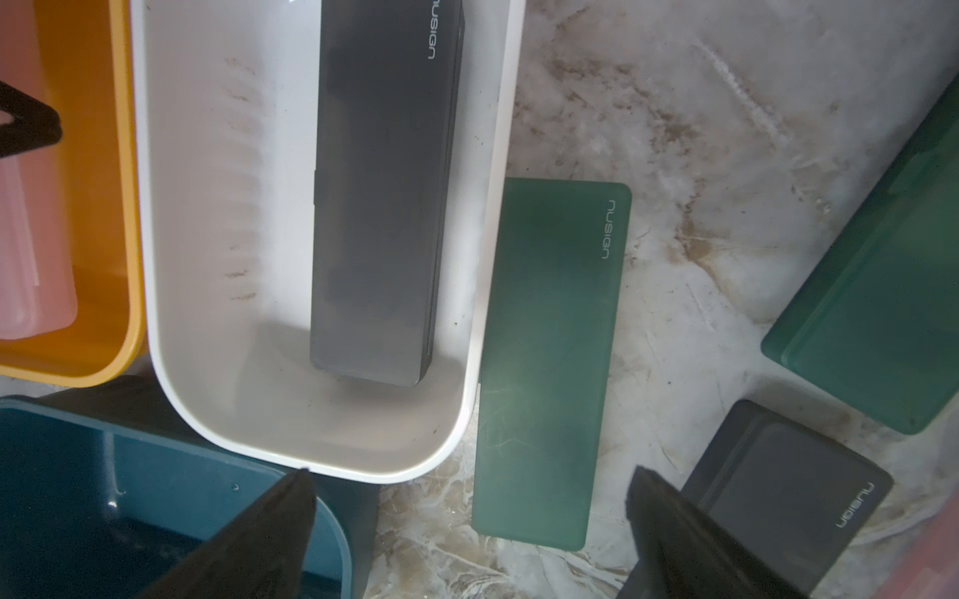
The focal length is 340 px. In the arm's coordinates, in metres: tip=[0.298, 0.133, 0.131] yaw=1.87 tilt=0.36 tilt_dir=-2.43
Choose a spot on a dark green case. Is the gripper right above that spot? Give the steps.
Dark green case: at (564, 221)
Spot straight below the gripper: (500, 372)
Offset right in the picture ≈ 0.031 m
Offset up in the picture ≈ 0.076 m
Picture right, in the arm's axes = (cos(yaw), sin(yaw)) = (cos(1.87), sin(1.87)) = (-0.295, 0.956)
Picture up, in the arm's axes = (-sin(yaw), cos(yaw)) = (-0.956, -0.295)
Move = offset right × picture right + offset up × picture up = 0.031 × (-0.295, 0.956) + 0.076 × (-0.956, -0.295) = (-0.082, 0.007) m
Target = tip + move = (0.298, 0.133) + (-0.082, 0.007) = (0.216, 0.140) m
Length of the move = √((-0.082)² + 0.007²) = 0.082 m
Lined up (within 0.02 m)? 0.082 ≥ 0.02, so no
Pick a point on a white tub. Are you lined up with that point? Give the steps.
White tub: at (225, 57)
Spot straight below the gripper: (500, 372)
Offset right in the picture ≈ -0.146 m
Offset up in the picture ≈ 0.156 m
Picture right, in the arm's axes = (cos(yaw), sin(yaw)) = (cos(1.87), sin(1.87)) = (-0.295, 0.956)
Picture up, in the arm's axes = (-sin(yaw), cos(yaw)) = (-0.956, -0.295)
Move = offset right × picture right + offset up × picture up = -0.146 × (-0.295, 0.956) + 0.156 × (-0.956, -0.295) = (-0.106, -0.186) m
Target = tip + move = (0.298, 0.133) + (-0.106, -0.186) = (0.192, -0.053) m
Length of the move = √((-0.106)² + (-0.186)²) = 0.214 m
Lined up (within 0.02 m)? 0.214 ≥ 0.02, so no
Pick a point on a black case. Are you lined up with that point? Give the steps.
Black case: at (391, 46)
Spot straight below the gripper: (500, 372)
Offset right in the picture ≈ -0.056 m
Offset up in the picture ≈ 0.154 m
Picture right, in the arm's axes = (cos(yaw), sin(yaw)) = (cos(1.87), sin(1.87)) = (-0.295, 0.956)
Picture up, in the arm's axes = (-sin(yaw), cos(yaw)) = (-0.956, -0.295)
Move = offset right × picture right + offset up × picture up = -0.056 × (-0.295, 0.956) + 0.154 × (-0.956, -0.295) = (-0.131, -0.099) m
Target = tip + move = (0.298, 0.133) + (-0.131, -0.099) = (0.167, 0.034) m
Length of the move = √((-0.131)² + (-0.099)²) = 0.164 m
Lined up (within 0.02 m)? 0.164 ≥ 0.02, so no
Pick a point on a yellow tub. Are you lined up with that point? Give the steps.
Yellow tub: at (78, 356)
Spot straight below the gripper: (500, 372)
Offset right in the picture ≈ -0.239 m
Offset up in the picture ≈ 0.006 m
Picture right, in the arm's axes = (cos(yaw), sin(yaw)) = (cos(1.87), sin(1.87)) = (-0.295, 0.956)
Picture up, in the arm's axes = (-sin(yaw), cos(yaw)) = (-0.956, -0.295)
Move = offset right × picture right + offset up × picture up = -0.239 × (-0.295, 0.956) + 0.006 × (-0.956, -0.295) = (0.065, -0.230) m
Target = tip + move = (0.298, 0.133) + (0.065, -0.230) = (0.363, -0.097) m
Length of the move = √(0.065² + (-0.230)²) = 0.239 m
Lined up (within 0.02 m)? 0.239 ≥ 0.02, so no
